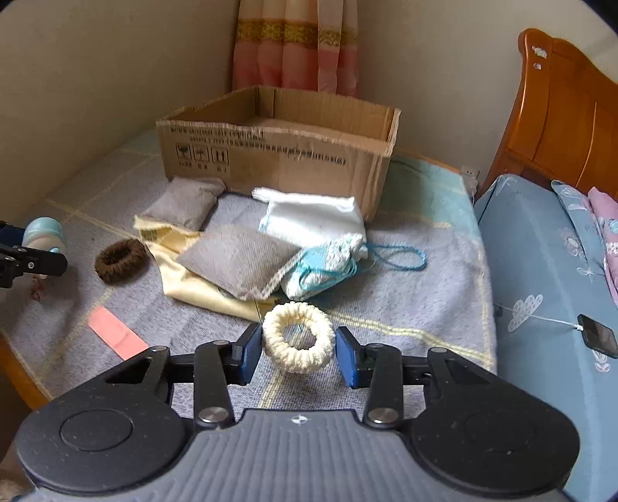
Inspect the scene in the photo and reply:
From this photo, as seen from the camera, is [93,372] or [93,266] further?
[93,266]

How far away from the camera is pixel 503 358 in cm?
54.6

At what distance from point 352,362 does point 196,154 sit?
27.3 cm

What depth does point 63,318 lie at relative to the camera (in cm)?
17.2

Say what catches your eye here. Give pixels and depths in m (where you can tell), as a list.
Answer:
- cardboard box (278, 155): 0.254 m
- teal drawstring bag (325, 263): 0.202 m
- cream scrunchie (298, 342)
- brown scrunchie (120, 261): 0.205 m
- yellow cloth (193, 286): 0.195 m
- grey checked blanket (425, 278): 0.236 m

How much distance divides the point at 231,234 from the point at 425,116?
1.074 meters

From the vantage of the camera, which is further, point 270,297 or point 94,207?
point 94,207

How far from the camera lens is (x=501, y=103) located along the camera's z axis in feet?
2.559

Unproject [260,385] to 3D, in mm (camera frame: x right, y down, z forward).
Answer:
(-24, 73, 163)

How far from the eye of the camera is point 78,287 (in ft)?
0.642

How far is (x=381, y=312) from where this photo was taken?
0.682 feet

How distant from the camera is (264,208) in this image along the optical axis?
11.36 inches

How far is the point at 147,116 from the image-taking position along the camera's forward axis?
0.450m

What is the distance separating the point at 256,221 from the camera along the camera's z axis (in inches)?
10.79

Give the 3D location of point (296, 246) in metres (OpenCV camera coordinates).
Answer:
(-0.003, -0.014, 0.216)

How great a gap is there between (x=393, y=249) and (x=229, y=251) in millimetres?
150

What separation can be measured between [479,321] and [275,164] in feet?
0.772

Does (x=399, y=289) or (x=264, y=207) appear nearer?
(x=399, y=289)
